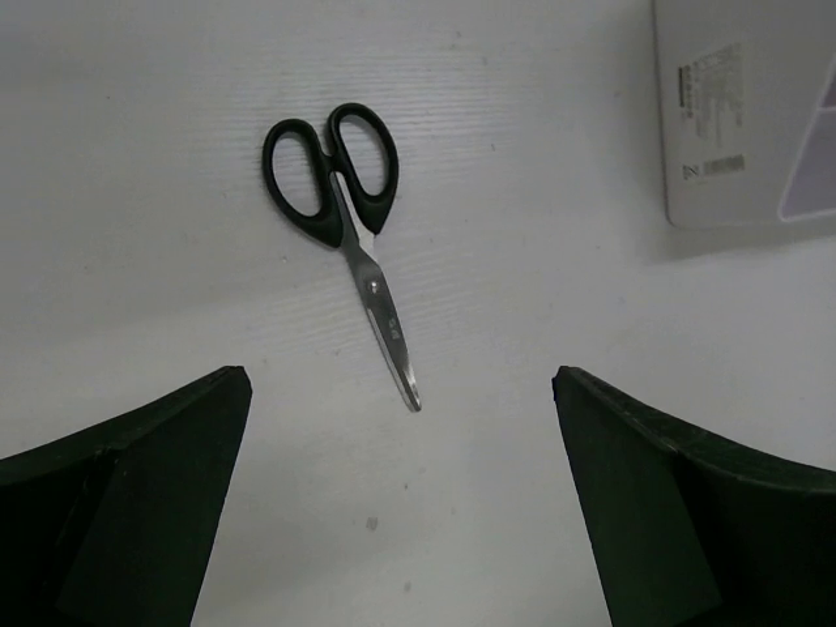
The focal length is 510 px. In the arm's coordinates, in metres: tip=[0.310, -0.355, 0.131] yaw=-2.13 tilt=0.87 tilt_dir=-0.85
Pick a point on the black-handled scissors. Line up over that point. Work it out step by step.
Black-handled scissors: at (353, 214)
Going straight down, the gripper lands at: (336, 339)
Error right in the image: about 0.008 m
Error up in the image: about 0.062 m
Image right, in the arm's axes = (cos(yaw), sin(yaw)) = (cos(-2.13), sin(-2.13)) = (-0.531, -0.848)
Image up, in the arm's axes = (-sin(yaw), cos(yaw)) = (0.848, -0.531)
Move = error right * image right + error up * image up = 0.008 * (-0.531, -0.848) + 0.062 * (0.848, -0.531) = (0.048, -0.040) m
Goal = tip + move = (0.310, -0.355) + (0.048, -0.040) = (0.358, -0.395) m
Length of the move = sqrt(0.048^2 + (-0.040)^2) = 0.062 m
Already lined up (within 0.02 m)? 0.062 >= 0.02, so no
